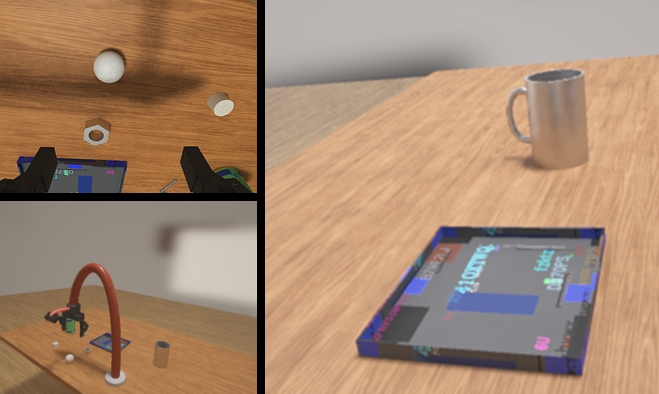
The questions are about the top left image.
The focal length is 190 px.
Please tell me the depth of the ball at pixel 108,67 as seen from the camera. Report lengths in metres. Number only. 0.229
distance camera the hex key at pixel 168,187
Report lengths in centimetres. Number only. 40.9
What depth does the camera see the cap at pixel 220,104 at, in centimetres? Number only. 28.9
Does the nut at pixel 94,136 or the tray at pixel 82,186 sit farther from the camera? tray
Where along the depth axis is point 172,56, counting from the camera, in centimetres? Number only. 27.2
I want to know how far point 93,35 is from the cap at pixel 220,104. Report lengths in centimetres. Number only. 20.3
